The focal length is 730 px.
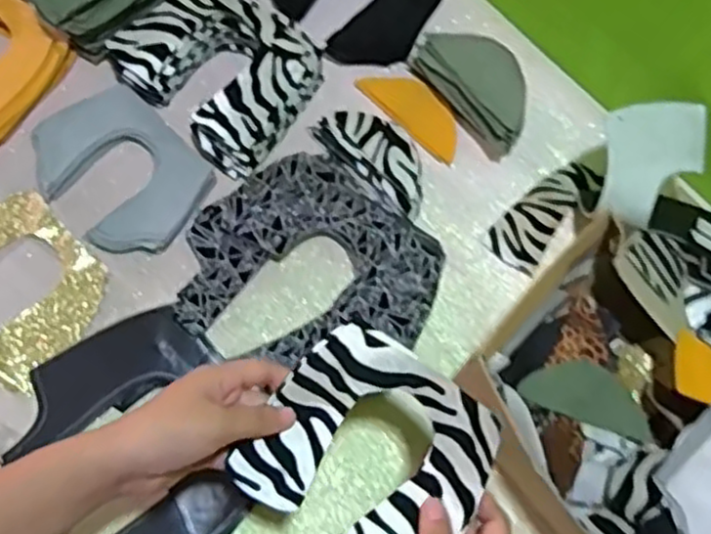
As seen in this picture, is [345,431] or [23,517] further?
[345,431]

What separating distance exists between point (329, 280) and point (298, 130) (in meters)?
0.145

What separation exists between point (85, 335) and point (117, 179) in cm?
15.2

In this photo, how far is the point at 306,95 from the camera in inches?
25.83

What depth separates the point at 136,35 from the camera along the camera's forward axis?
0.626m

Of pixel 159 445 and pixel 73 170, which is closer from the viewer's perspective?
pixel 159 445

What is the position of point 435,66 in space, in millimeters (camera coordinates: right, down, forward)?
(70, -179, 670)

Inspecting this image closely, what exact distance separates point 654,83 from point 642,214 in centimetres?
13.4

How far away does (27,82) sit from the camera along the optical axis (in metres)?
0.632

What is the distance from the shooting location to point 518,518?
58.5 cm

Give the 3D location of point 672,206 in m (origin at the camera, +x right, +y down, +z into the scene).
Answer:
(0.259, -0.049, 0.626)

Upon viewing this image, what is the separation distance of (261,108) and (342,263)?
0.149 m

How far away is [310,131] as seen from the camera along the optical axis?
0.663 metres

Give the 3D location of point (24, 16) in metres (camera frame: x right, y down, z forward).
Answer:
(-0.298, -0.226, 0.642)

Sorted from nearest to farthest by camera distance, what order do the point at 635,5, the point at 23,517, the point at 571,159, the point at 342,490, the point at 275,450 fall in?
the point at 23,517 → the point at 275,450 → the point at 342,490 → the point at 635,5 → the point at 571,159

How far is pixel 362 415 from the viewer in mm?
574

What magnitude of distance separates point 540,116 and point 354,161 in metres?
0.188

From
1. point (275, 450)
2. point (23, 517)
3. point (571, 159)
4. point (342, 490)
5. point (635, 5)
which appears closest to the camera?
point (23, 517)

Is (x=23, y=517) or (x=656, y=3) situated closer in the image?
(x=23, y=517)

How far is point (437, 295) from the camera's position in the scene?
2.047 ft

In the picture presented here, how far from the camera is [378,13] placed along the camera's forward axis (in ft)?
2.259

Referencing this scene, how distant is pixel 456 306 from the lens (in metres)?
0.625

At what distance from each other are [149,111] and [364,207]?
8.16 inches
